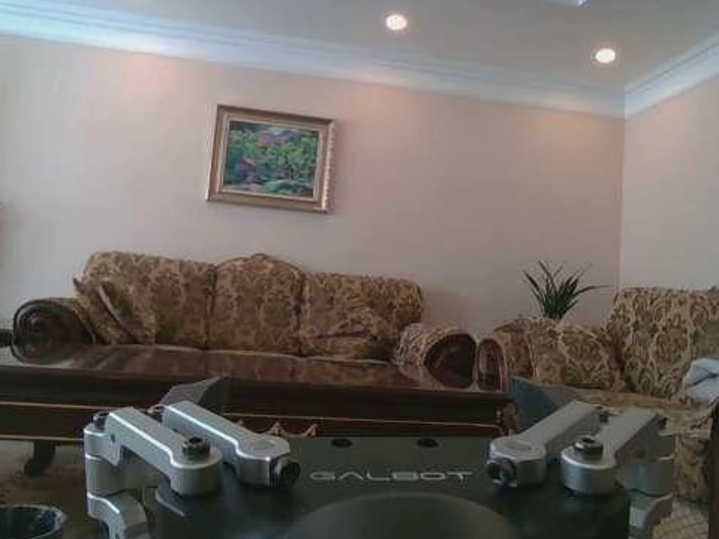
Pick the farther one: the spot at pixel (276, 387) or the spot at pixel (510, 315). The spot at pixel (510, 315)
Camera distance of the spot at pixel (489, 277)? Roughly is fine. 4.1m
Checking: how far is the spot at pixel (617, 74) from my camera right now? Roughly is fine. 4.1m
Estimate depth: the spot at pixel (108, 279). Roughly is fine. 2.9m
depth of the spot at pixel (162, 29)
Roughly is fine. 3.7m
